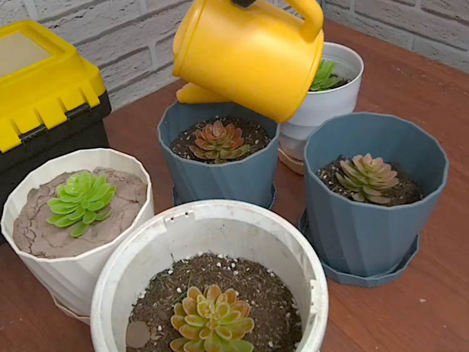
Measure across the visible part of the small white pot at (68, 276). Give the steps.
Physical size ≈ 14.2 cm
Edges: (36, 277), (114, 150)
Apparent size = √((114 − 36)² + (277 − 150)²) = 149 px
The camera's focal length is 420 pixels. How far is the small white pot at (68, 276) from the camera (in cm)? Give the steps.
Depth = focal length × physical size / apparent size = 420 × 14.2 / 149 = 40.0 cm
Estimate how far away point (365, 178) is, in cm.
44.6
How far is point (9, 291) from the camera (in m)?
0.475
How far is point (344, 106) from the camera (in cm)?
53.7
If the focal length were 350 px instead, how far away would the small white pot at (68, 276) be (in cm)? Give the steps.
Depth = focal length × physical size / apparent size = 350 × 14.2 / 149 = 33.4 cm
